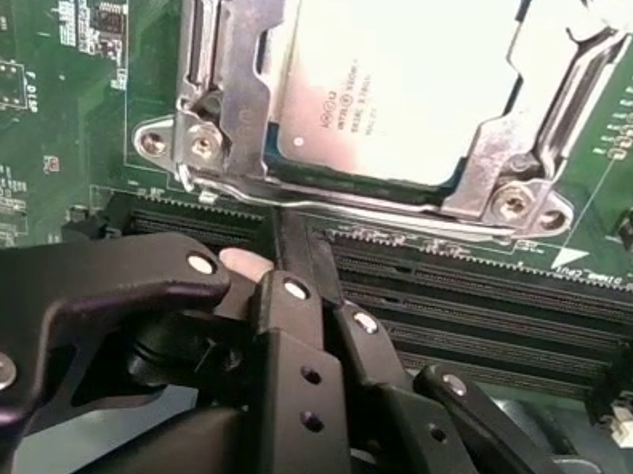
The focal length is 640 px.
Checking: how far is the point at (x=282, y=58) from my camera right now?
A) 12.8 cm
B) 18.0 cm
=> A)
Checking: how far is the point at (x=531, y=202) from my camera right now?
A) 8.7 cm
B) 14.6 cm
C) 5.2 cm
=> B)
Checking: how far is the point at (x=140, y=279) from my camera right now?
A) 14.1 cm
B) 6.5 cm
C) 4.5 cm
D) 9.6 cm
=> D)
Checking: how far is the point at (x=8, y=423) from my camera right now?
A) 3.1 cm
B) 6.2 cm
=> B)
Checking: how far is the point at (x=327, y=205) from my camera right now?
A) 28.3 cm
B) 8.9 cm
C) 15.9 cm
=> C)
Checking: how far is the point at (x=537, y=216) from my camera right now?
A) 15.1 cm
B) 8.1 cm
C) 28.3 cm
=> A)
